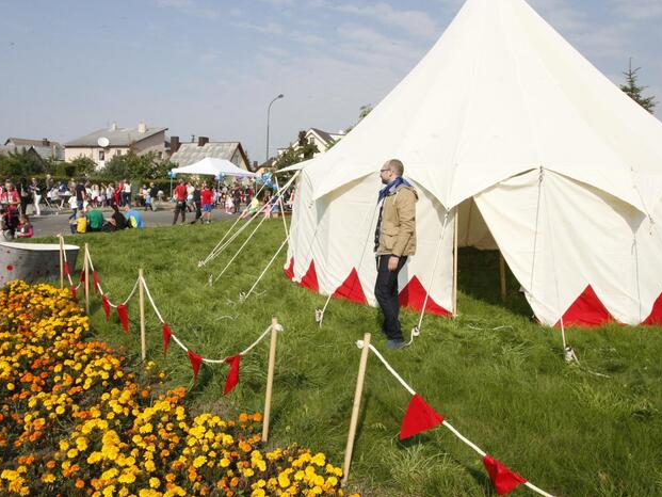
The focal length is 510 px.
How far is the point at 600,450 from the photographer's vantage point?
10.5 feet

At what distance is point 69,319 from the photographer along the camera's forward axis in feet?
17.3

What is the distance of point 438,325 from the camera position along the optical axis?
5673mm

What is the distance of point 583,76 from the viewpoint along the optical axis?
7210 millimetres

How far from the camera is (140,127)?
6541 centimetres

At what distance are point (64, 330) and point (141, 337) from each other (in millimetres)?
939

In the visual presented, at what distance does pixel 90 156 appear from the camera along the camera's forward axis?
6225 cm

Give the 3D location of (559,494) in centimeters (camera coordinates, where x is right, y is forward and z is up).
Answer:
(128, 287, -138)

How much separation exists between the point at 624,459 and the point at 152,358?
152 inches

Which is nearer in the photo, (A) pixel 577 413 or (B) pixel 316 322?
(A) pixel 577 413

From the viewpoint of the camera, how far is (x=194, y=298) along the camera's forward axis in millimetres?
6819

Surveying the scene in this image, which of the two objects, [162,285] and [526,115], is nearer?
[526,115]

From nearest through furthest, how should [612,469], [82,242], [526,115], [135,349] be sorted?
[612,469], [135,349], [526,115], [82,242]

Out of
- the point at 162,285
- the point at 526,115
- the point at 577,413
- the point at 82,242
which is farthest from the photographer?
the point at 82,242

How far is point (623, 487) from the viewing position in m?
2.85

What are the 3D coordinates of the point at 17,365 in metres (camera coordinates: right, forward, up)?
(-2.64, 4.23, -0.98)

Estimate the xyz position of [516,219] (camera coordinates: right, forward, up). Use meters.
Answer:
(2.10, 5.78, 0.33)

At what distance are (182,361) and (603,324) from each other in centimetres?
450

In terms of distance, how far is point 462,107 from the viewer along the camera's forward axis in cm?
661

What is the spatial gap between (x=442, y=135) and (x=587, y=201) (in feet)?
6.02

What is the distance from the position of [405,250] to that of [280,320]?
1.76 meters

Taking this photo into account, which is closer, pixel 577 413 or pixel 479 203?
pixel 577 413

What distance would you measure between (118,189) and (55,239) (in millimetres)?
14979
